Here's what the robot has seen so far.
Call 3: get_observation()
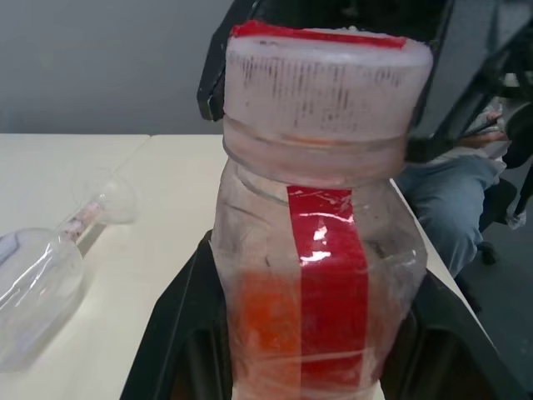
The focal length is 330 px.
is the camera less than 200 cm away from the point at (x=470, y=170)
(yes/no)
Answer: yes
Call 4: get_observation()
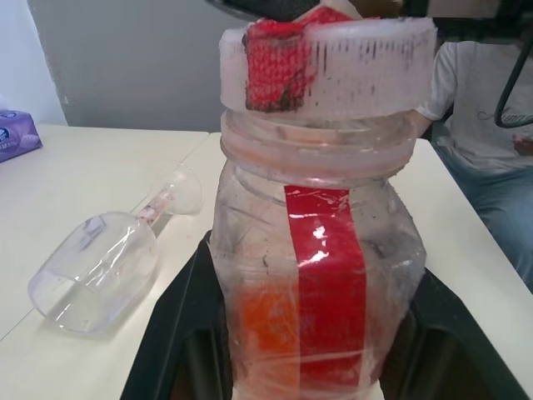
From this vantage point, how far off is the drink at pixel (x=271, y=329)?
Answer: about 6 cm
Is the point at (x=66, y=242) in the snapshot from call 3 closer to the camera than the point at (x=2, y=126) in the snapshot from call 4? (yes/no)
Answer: yes
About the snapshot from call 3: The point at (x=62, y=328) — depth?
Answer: about 24 cm
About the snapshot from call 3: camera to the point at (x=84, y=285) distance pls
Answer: about 27 cm
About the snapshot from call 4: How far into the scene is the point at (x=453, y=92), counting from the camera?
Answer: about 97 cm
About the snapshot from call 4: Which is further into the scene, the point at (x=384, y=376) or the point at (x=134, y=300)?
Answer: the point at (x=134, y=300)
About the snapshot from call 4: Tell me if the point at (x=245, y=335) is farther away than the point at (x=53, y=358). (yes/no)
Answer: no
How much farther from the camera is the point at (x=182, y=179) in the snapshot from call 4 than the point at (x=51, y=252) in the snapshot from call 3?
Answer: 11 cm
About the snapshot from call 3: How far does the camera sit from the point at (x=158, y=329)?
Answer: about 6 cm
